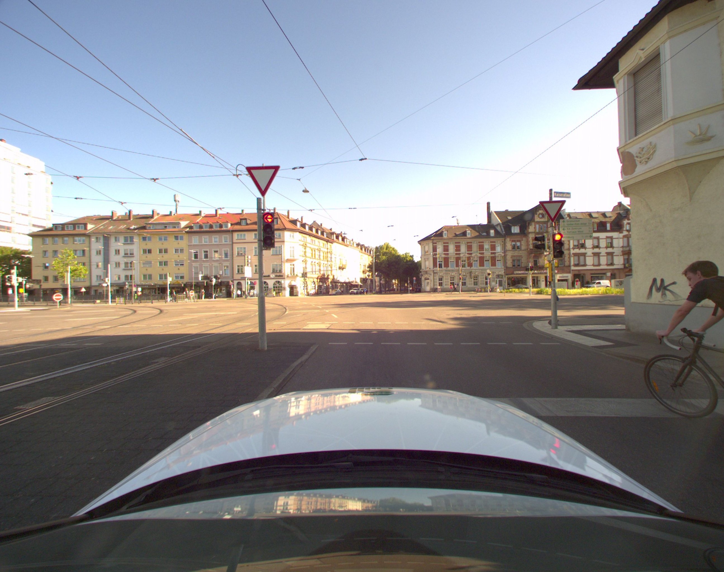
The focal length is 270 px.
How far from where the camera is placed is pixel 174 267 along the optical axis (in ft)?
192

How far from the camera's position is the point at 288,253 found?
58151mm

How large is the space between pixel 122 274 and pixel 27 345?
221 ft

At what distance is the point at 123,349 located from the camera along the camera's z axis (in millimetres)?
6456

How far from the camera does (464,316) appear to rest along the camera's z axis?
40.7ft

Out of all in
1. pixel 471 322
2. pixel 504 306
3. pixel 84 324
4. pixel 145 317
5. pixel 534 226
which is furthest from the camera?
pixel 534 226

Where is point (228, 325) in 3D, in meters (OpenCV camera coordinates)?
(-5.43, 1.58, 10.60)

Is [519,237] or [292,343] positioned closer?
[292,343]

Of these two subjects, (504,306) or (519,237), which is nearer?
(504,306)

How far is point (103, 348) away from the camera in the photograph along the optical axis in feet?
21.8

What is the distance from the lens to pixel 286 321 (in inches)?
446

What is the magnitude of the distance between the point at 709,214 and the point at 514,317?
7013mm

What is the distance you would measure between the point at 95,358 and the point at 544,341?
10487 mm

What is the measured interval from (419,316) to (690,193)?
347 inches

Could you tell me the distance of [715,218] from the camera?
5.69 m

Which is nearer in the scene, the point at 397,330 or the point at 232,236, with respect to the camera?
the point at 397,330

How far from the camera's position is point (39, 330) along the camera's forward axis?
10796mm

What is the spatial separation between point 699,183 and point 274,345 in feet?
34.0

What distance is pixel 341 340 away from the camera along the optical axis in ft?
24.0

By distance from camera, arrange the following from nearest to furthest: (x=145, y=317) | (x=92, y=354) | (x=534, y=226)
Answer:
(x=92, y=354)
(x=145, y=317)
(x=534, y=226)

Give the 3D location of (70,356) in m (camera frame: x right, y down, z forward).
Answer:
(-6.39, 1.54, 5.85)

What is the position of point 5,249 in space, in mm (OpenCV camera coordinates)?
(-89552, -8461, 67129)

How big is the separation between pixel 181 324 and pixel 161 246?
6065 centimetres
